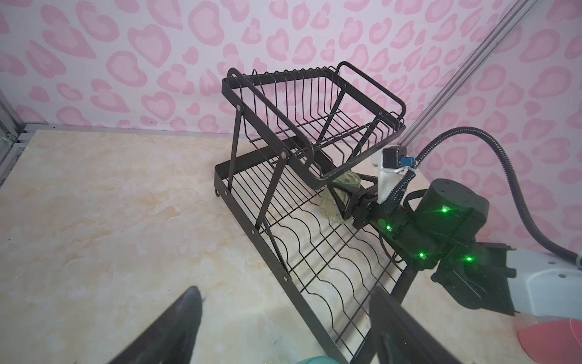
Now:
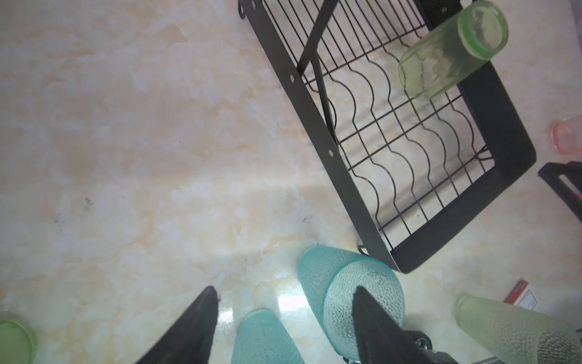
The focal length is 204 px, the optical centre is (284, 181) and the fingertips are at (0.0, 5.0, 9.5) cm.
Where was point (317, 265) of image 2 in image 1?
out of view
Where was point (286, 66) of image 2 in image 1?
[248, 224]
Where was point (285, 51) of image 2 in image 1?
[246, 216]
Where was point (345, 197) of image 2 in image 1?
[303, 313]
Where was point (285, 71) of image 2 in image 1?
[247, 227]
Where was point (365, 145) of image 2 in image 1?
[311, 267]
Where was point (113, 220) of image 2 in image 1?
out of view
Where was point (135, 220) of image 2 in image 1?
out of view
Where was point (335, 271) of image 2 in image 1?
out of view
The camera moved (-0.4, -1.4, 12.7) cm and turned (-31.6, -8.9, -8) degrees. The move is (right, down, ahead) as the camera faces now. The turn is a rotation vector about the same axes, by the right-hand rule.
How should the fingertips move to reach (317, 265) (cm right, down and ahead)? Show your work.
In image 1: out of view, so can't triangulate
Depth by eye ≈ 21.8 cm
Right of the camera ≈ 3.6 cm
Down from the camera ≈ 8.4 cm
Offset = (right, down, depth) − fingertips = (3.6, 8.4, 21.8) − (0.0, 5.0, 9.5) = (3.6, 3.4, 12.3) cm
Between the fingers? no
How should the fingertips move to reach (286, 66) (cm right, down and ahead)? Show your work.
In image 1: (248, 224)
Lens distortion: small, but non-square pixels can throw off triangulation
Depth by eye ≈ 24.9 cm
Right of the camera ≈ 0.3 cm
Down from the camera ≈ -13.2 cm
Offset = (right, down, depth) − fingertips = (0.3, -13.2, 24.9) − (0.0, 5.0, 9.5) = (0.3, -18.2, 15.4) cm
Between the fingers? no
